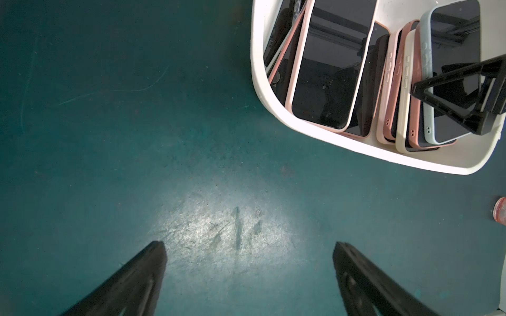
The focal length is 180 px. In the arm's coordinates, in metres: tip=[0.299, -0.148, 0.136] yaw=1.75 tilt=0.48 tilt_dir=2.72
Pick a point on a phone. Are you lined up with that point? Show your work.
Phone: pixel (334, 40)
Spot straight below the gripper: (221, 190)
Offset right in the image: about 0.106 m
Offset up in the image: about 0.147 m
Image right, in the arm's axes = (cos(yaw), sin(yaw)) = (cos(1.75), sin(1.75)) = (-0.178, 0.984)
Image up, in the arm's axes = (-sin(yaw), cos(yaw)) = (-0.984, -0.178)
Move = offset right * image right + offset up * image up = 0.106 * (-0.178, 0.984) + 0.147 * (-0.984, -0.178) = (-0.164, 0.078) m
Target = tip + move = (0.299, -0.148) + (-0.164, 0.078) = (0.135, -0.070) m
Distance to move = sqrt((-0.164)^2 + 0.078^2) = 0.182 m
Lined up (within 0.02 m)? 0.182 >= 0.02, so no
